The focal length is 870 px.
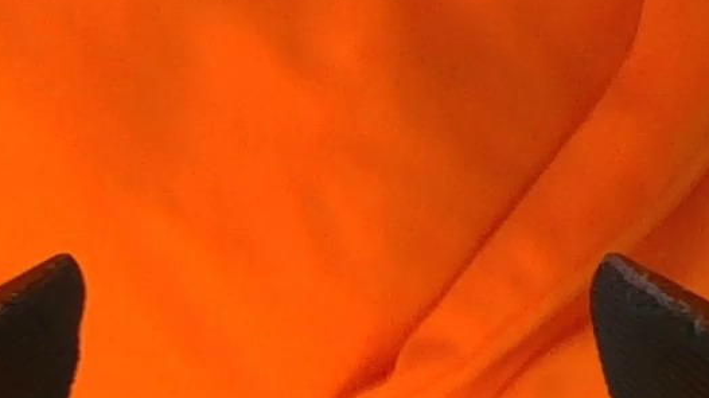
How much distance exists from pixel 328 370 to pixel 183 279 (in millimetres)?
50

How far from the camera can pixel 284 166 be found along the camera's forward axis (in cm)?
23.6

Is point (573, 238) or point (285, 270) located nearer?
point (573, 238)

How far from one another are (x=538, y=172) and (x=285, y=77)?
2.75 inches

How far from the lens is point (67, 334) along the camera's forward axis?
139 mm

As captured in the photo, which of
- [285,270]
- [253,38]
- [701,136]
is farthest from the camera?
[285,270]

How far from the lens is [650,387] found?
0.400 ft

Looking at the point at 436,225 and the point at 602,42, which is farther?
the point at 436,225

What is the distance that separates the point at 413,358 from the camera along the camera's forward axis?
24.1 cm

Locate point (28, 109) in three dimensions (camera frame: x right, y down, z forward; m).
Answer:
(-0.093, -0.026, 0.246)

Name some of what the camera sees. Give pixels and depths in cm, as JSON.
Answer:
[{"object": "cloth", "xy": [163, 45], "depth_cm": 23.1}]

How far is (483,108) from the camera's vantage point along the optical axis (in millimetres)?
218

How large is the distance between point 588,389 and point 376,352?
0.058 metres

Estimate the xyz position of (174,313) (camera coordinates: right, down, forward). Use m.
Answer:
(-0.053, 0.034, 0.259)

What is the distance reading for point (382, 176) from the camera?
0.229 m

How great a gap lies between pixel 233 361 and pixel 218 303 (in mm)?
19

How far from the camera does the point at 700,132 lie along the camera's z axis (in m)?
0.200

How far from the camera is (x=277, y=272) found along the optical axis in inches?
9.69
